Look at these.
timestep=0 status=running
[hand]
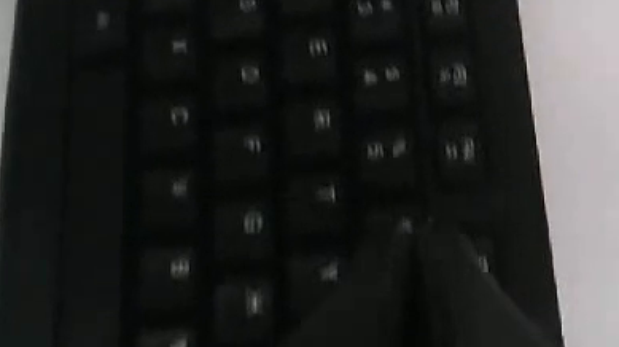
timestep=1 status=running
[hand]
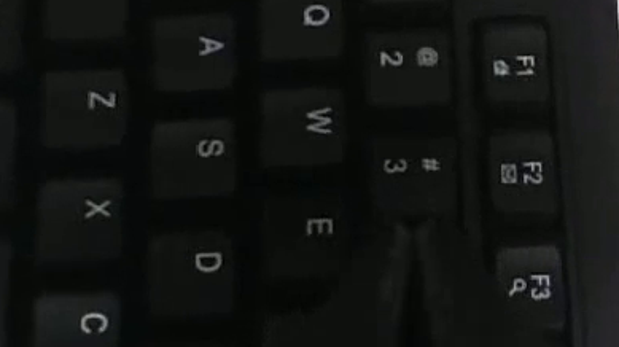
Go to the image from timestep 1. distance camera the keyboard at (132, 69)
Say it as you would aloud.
five inches

